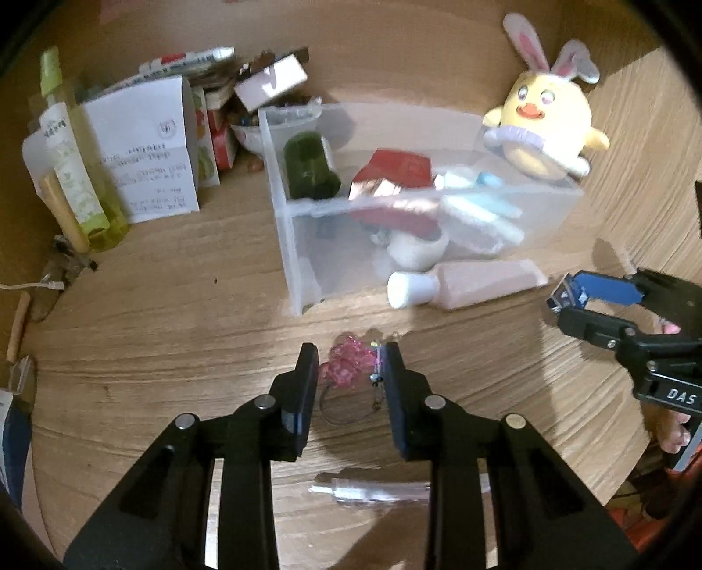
Determine the distance from the surface at (196, 83) to the surface at (497, 169). 32.4 cm
Would you say the surface at (482, 394) is behind the surface at (196, 83), depth-wise, from the camera's view? No
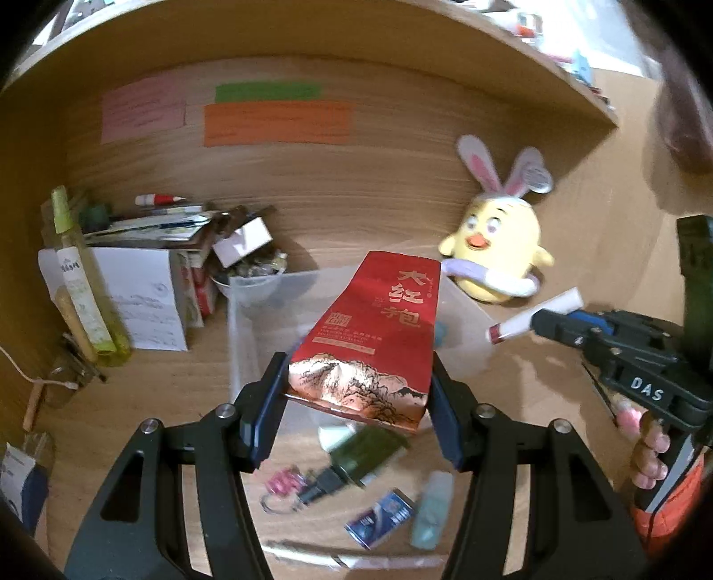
Determine the distance from the surface at (274, 168) to the surface at (356, 386). 34.0 cm
Would you say the surface at (274, 168) is behind the surface at (338, 213), depth-wise, from the camera's view? No
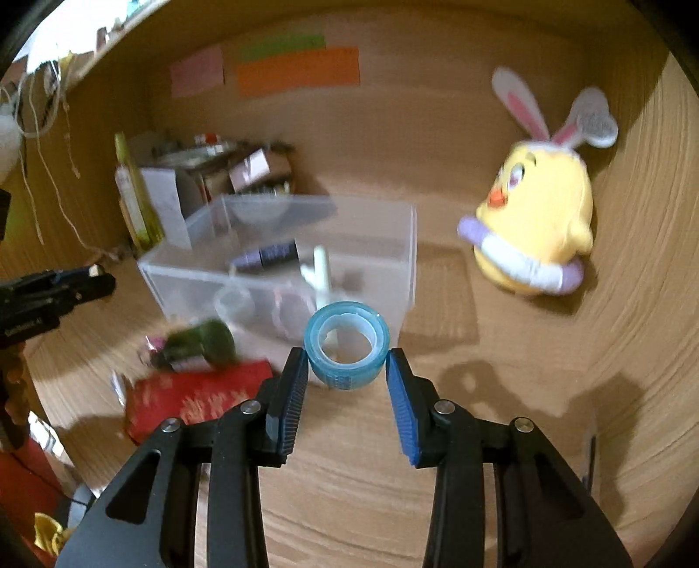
Determine the distance from the surface at (535, 347) to the surface at (430, 480). 16.9 cm
Would you say the surface at (376, 329) is behind the surface at (233, 83), depth-wise, from the camera's view? No
